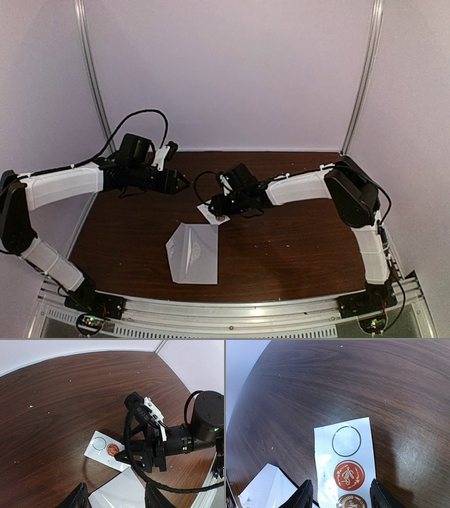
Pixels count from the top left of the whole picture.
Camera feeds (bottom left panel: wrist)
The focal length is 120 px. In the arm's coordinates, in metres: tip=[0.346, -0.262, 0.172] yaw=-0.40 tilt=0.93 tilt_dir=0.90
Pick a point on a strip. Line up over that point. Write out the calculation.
Strip: pixel (100, 448)
Where the gripper would land: (90, 483)
Offset right in the image ≈ 0.018 m
Offset up in the image ≈ 0.081 m
Image right, in the arm's axes = (cos(yaw), sin(yaw)) = (cos(-0.40), sin(-0.40)) = (0.921, -0.389)
Image up, in the arm's axes = (-sin(yaw), cos(yaw)) = (0.389, 0.921)
Move = offset right × image right + offset up × image up = 0.018 × (0.921, -0.389) + 0.081 × (0.389, 0.921) = (0.048, 0.068) m
Goal = tip + move = (0.346, -0.262) + (0.048, 0.068) = (0.394, -0.194) m
Length of the move = √(0.048² + 0.068²) = 0.083 m
Already lined up (within 0.02 m)? 0.083 ≥ 0.02, so no
